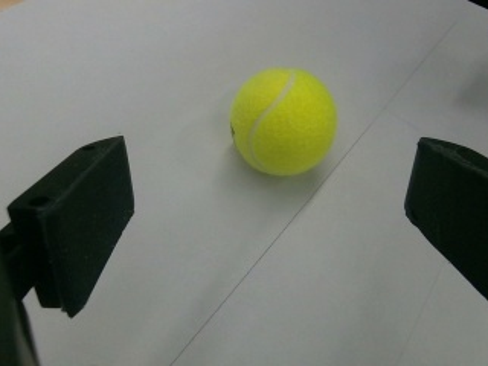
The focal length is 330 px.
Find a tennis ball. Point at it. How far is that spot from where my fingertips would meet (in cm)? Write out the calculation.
Where the fingertips would meet: pixel (263, 168), depth ≈ 10.8 cm
Tennis ball: pixel (284, 121), depth ≈ 18.0 cm
Ahead = object depth − fingertip depth = 18.0 − 10.8 = 7.2 cm
Right of the fingertips ≈ 1.5 cm
Down from the fingertips ≈ -2.9 cm
Total distance = √(ahead² + right² + down²) = √(7.2² + 1.5² + (-2.9)²) = 7.9 cm
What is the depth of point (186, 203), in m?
0.207
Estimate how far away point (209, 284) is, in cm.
18.3
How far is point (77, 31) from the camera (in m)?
0.275
